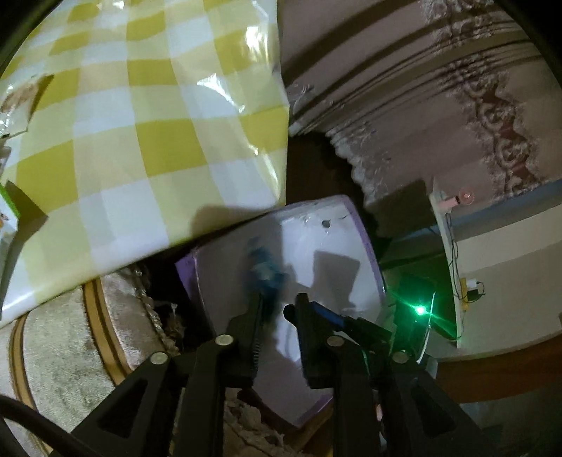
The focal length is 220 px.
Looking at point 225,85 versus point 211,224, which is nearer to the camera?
point 211,224

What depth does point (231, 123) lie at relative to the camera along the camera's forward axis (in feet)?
0.651

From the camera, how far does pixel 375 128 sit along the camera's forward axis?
3.988ft

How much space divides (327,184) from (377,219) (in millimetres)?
478

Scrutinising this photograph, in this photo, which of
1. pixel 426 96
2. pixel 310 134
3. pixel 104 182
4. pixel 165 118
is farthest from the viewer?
pixel 310 134

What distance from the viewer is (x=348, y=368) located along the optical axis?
0.060 m

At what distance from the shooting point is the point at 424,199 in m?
1.181

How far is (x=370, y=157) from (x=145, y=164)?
1530 millimetres

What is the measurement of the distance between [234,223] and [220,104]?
0.438 ft

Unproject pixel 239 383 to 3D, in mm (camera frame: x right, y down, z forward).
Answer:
(-14, 51, 65)

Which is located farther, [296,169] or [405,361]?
[296,169]

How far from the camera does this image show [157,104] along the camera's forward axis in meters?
0.147

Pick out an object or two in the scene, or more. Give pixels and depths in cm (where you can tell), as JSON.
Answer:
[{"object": "green light", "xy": [419, 310]}, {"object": "yellow checked cloth", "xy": [140, 140], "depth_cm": 13.4}]

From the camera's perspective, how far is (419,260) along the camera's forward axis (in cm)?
93.2

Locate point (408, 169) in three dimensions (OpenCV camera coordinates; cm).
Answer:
(86.1, -47.2, 118.1)

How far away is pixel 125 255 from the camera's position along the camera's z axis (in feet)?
0.386

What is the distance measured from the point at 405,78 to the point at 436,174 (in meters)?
0.618

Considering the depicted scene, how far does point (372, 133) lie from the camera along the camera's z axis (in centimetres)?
125.3
